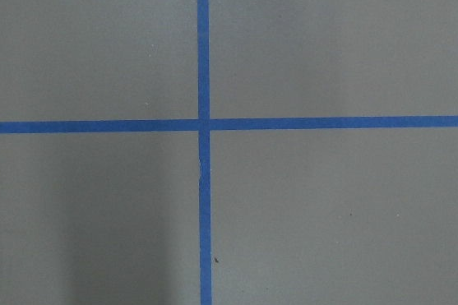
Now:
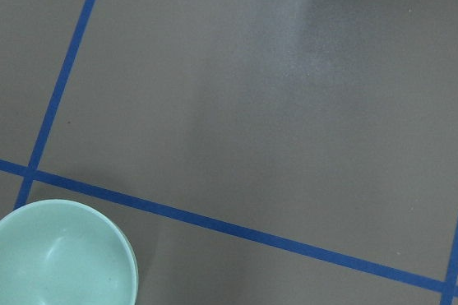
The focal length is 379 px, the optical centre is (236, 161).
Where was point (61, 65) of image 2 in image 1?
out of view
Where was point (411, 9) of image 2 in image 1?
out of view
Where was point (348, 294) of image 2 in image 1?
[107, 158]
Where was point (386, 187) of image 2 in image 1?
[119, 41]
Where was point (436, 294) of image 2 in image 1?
[193, 133]
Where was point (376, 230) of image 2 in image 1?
[119, 87]
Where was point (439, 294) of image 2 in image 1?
[196, 132]
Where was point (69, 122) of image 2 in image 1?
out of view
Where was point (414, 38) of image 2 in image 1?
out of view
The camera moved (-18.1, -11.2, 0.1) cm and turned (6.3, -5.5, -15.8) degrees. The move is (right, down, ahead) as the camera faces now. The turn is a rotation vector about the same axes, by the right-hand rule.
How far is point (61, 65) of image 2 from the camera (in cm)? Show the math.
In image 1: out of view, so can't triangulate
Estimated depth ≈ 37.5 cm
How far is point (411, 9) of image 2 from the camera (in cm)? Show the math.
In image 1: out of view, so can't triangulate
Estimated depth ≈ 36.6 cm
